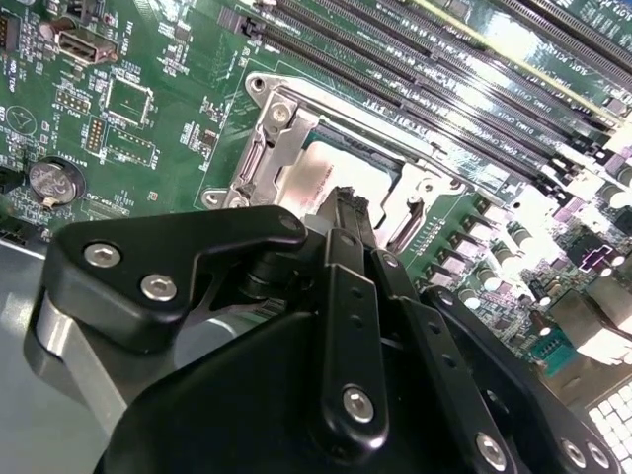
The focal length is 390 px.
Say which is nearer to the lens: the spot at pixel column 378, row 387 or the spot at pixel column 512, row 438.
The spot at pixel column 378, row 387.
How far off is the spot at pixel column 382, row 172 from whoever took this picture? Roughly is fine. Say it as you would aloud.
One hundred sixty-three millimetres.
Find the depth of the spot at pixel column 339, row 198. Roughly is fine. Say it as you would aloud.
One hundred fifty-six millimetres.
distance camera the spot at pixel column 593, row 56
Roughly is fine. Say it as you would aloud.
One hundred forty millimetres.
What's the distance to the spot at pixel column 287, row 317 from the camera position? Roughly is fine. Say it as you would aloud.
Eighty-nine millimetres.
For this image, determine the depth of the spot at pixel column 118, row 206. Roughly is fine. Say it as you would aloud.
One hundred eighty-four millimetres.
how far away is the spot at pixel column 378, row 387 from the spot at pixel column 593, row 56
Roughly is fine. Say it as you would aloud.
One hundred forty-six millimetres.
